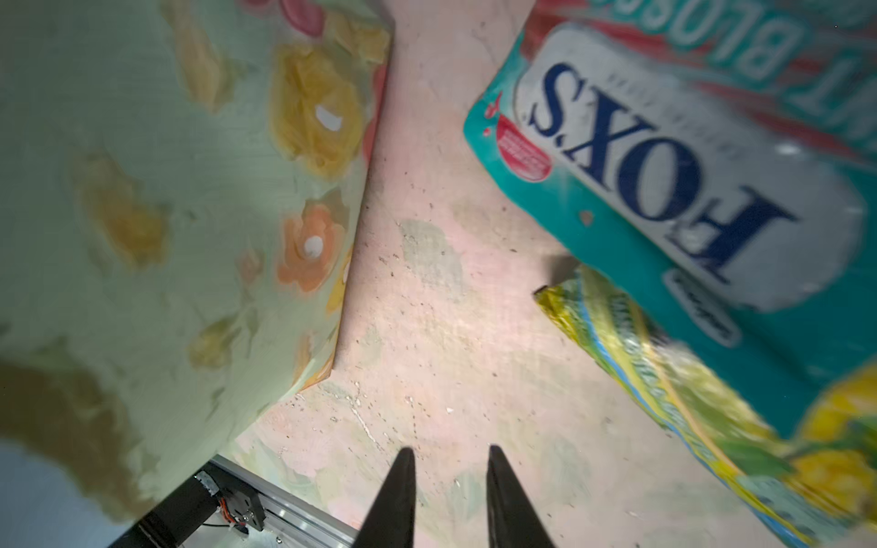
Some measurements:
The bag near (166, 190): how far in front of the fingers, along the direction the hand points? -> Roughly 1 inch.
Determine the lateral and vertical displacement of the end effector required to align it with the bag near (166, 190) in the tool frame. -> It needs 3 inches to the left and 3 inches up.
